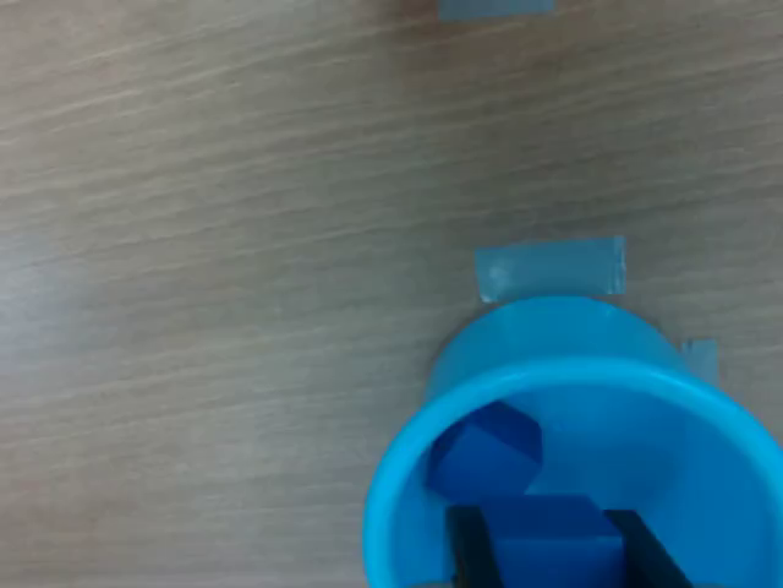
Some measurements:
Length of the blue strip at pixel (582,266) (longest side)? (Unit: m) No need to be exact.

0.04

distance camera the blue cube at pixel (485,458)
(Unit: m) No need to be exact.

0.22

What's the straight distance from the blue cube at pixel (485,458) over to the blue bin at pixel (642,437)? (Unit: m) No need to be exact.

0.05

